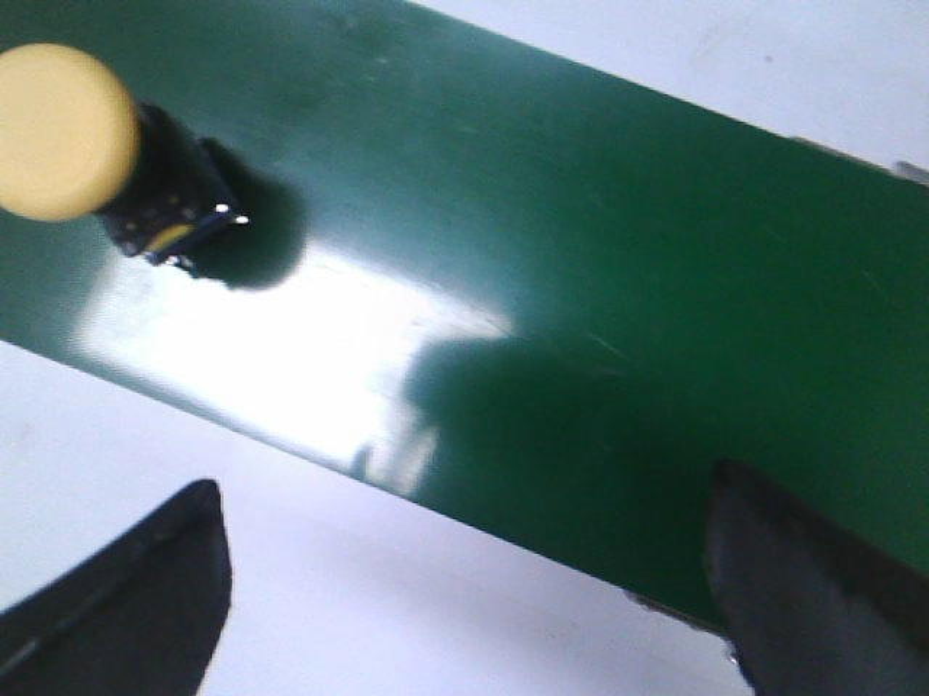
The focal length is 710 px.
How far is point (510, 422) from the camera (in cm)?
22.1
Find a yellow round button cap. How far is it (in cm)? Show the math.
Location: (68, 123)
Edges: (70, 48), (70, 216)
Apparent span = 216 - 48 = 168 px
True span ~ 3.6 cm
Depth = focal length * true span / apparent span = 710 * 3.6 / 168 = 15.2 cm
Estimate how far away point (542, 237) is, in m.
0.22
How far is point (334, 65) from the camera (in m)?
0.23
